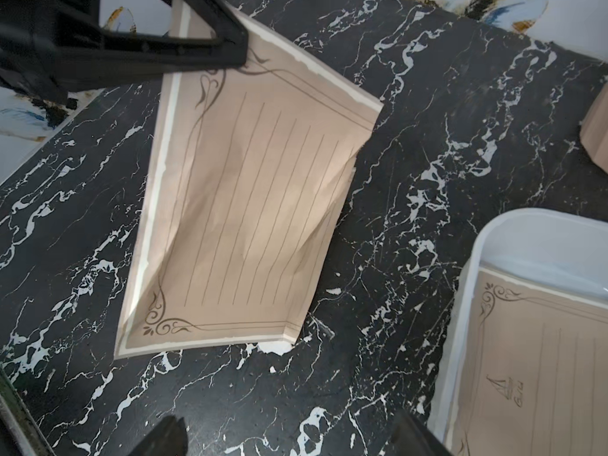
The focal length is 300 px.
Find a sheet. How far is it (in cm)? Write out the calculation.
Pixel: (245, 213)
Endpoints: (179, 349), (291, 41)
Apparent span = sqrt((291 - 179)**2 + (349 - 41)**2) = 328 px
Actual span ~ 18.9 cm
Depth = focal length * actual span / apparent span = 300 * 18.9 / 328 = 17.3 cm
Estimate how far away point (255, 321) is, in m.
0.246
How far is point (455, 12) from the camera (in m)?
0.413
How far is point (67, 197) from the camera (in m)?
0.407
